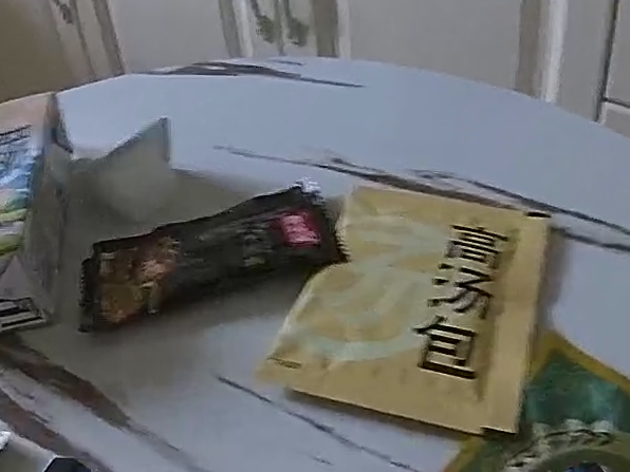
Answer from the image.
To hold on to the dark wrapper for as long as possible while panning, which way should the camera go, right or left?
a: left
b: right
a

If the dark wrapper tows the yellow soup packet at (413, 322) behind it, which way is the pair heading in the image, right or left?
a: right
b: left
b

